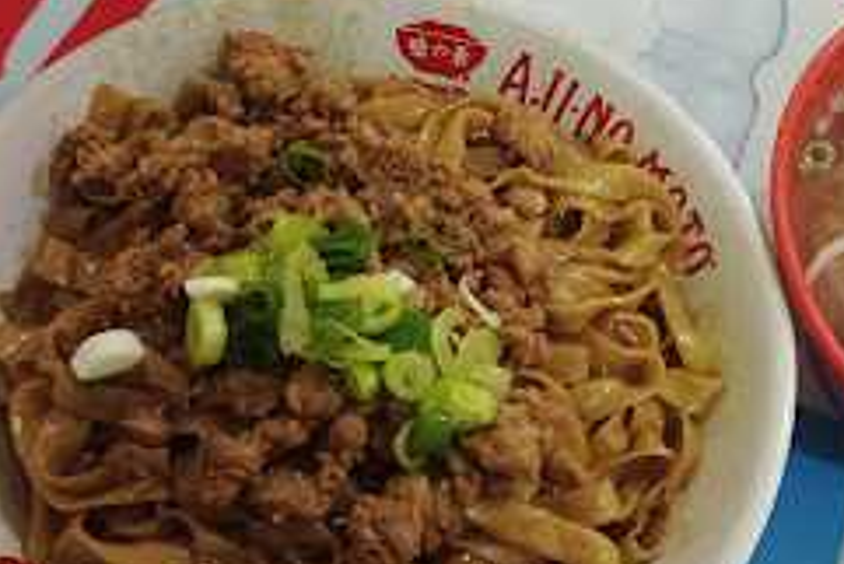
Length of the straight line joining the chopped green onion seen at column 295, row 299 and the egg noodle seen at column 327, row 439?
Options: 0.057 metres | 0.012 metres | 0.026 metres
0.026 metres
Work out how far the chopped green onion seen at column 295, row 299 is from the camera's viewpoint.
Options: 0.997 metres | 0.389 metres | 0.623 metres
0.389 metres
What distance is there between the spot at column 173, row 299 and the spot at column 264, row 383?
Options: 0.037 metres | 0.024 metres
0.024 metres
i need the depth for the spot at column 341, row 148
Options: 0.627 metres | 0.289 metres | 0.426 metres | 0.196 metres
0.426 metres
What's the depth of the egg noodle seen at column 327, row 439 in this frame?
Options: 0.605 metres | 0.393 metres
0.393 metres
